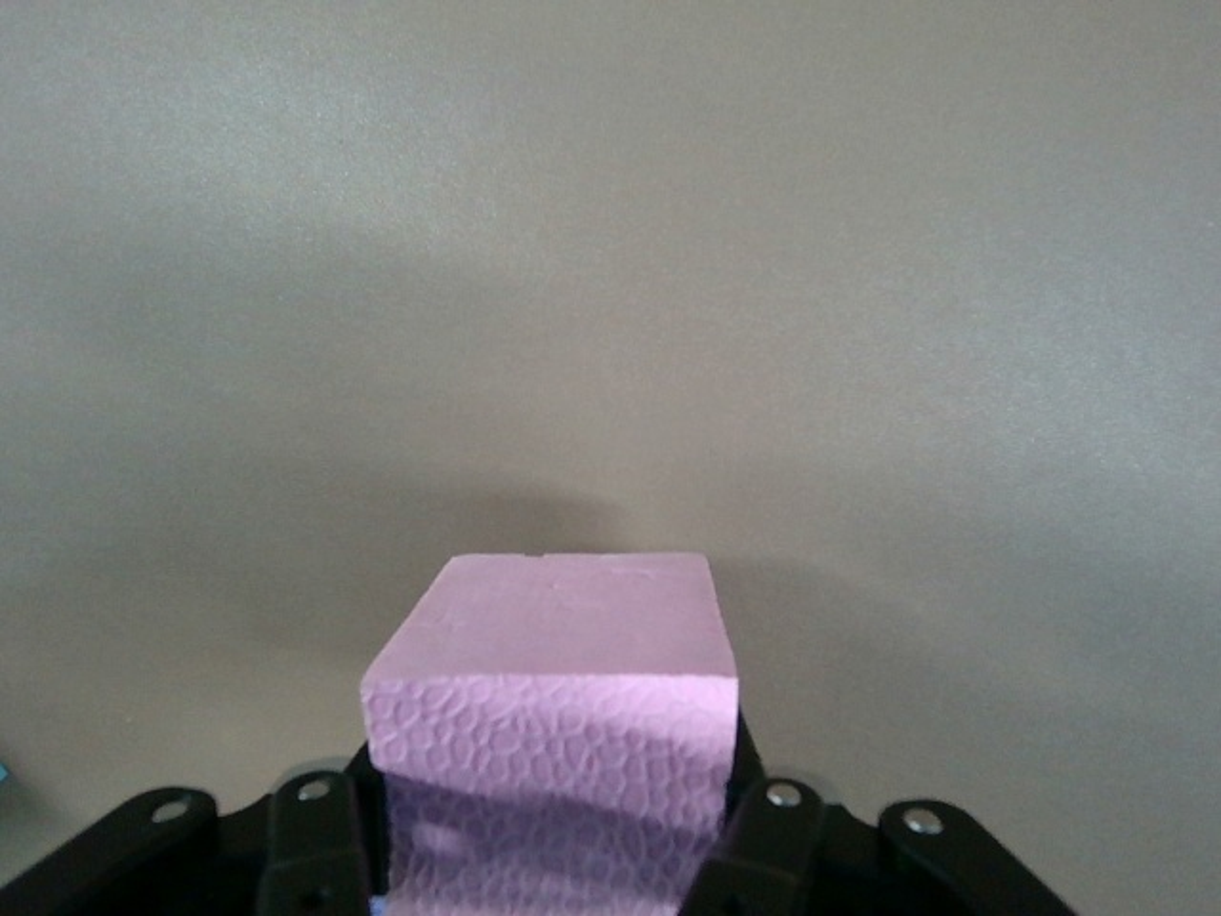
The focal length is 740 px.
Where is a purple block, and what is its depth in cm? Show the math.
Location: (548, 697)
Edges: (369, 733), (733, 733)
Apparent size = 733 − 369 = 364 px
True size ≈ 5.8 cm
Depth = focal length × true size / apparent size = 740 × 5.8 / 364 = 11.8 cm
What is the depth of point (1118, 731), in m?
0.228
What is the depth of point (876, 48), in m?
0.199
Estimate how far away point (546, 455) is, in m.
0.227
